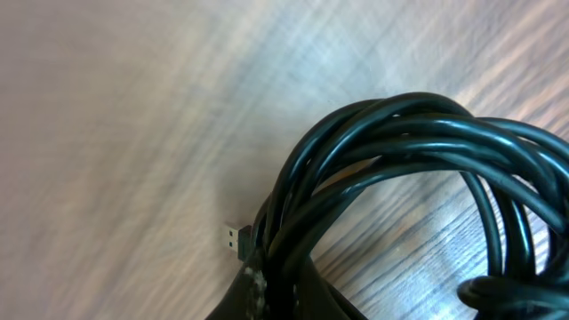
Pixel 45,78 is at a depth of 0.18 metres.
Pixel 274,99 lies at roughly 0.16 metres from the camera.
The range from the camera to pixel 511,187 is 0.08 metres.
